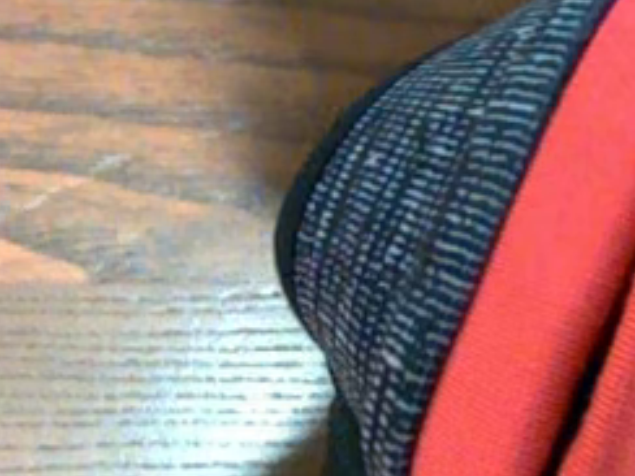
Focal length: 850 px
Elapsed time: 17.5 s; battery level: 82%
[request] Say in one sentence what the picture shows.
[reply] The picture is a blurry close-up of dark flecked fabric and red material against a wood-grain surface.
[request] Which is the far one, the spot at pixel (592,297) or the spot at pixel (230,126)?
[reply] The spot at pixel (230,126) is the more distant one.
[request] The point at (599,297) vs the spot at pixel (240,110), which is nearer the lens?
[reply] It's the point at (599,297).
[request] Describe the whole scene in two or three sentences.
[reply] A dark, woven-looking fabric item with pale flecks and a plain dark edge rests over a brown wood-grain surface. Bright red ribbed material runs along the right side of the view. Light reflects off the surface at the lower left.
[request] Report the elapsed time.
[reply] 17.5 s
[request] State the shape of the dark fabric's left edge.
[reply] Curved, bulging outward
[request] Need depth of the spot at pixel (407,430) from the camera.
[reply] Close to 7.3 centimeters.
